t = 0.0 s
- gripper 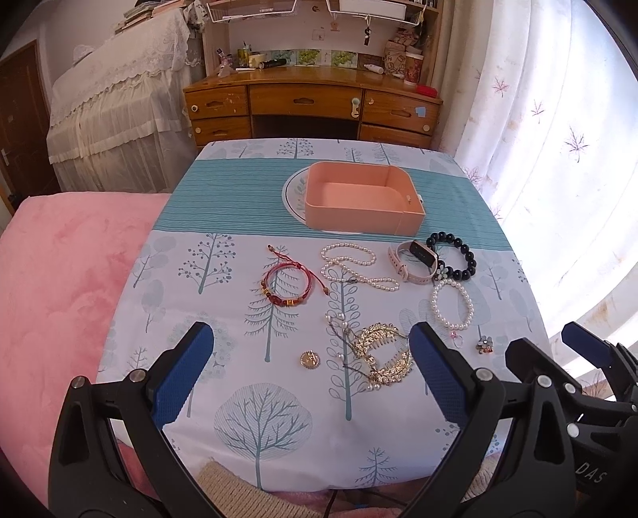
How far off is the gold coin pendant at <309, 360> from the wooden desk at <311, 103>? Approx. 0.997 metres.
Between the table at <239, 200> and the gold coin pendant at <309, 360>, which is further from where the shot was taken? The table.
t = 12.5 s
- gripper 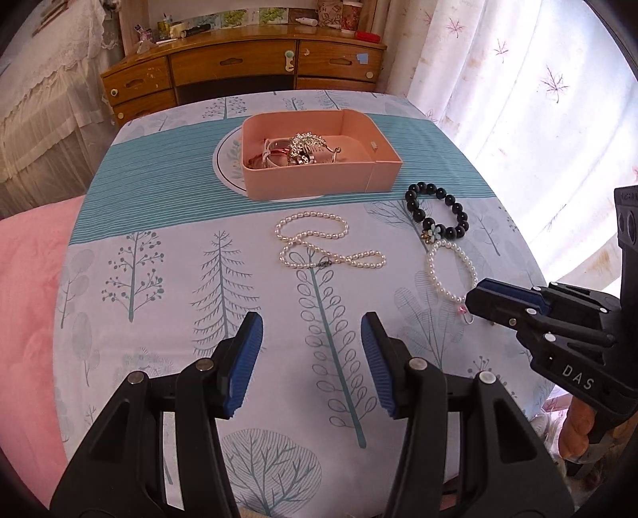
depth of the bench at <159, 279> Approx. 0.206 metres.
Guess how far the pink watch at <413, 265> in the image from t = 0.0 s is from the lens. Approx. 0.330 metres.
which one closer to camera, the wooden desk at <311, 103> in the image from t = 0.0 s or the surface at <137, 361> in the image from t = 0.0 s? The surface at <137, 361> in the image from t = 0.0 s.
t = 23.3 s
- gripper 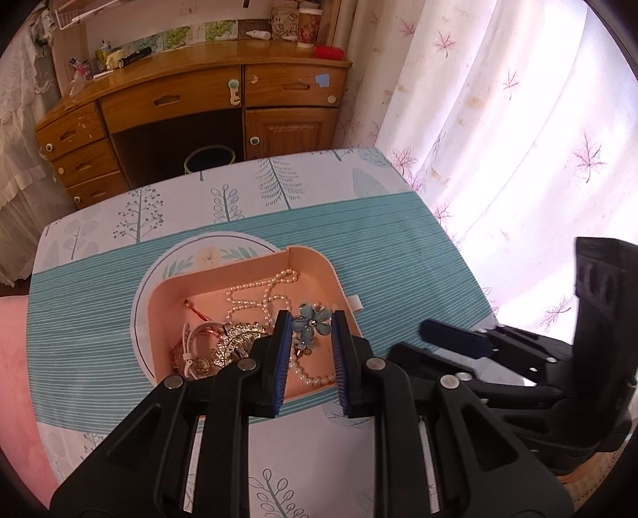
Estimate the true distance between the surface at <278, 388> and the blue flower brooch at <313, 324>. Approx. 0.056 metres.
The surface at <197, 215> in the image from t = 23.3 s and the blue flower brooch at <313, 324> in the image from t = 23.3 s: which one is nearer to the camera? The blue flower brooch at <313, 324> in the image from t = 23.3 s.
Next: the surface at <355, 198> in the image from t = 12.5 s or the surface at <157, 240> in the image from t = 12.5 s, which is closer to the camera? The surface at <157, 240> in the image from t = 12.5 s.
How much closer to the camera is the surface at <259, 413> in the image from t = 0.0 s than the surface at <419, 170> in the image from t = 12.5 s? 0.123 metres.
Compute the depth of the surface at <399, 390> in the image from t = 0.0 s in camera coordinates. Approx. 0.222 metres.
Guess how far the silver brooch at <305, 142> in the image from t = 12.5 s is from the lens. Approx. 0.275 metres.
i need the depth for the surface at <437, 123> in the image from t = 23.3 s Approx. 0.443 metres.
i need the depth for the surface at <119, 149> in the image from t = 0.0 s Approx. 0.995 metres.
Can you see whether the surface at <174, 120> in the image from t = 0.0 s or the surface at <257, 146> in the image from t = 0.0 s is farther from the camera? The surface at <174, 120> in the image from t = 0.0 s.
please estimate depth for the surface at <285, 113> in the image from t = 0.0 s Approx. 0.962 metres.
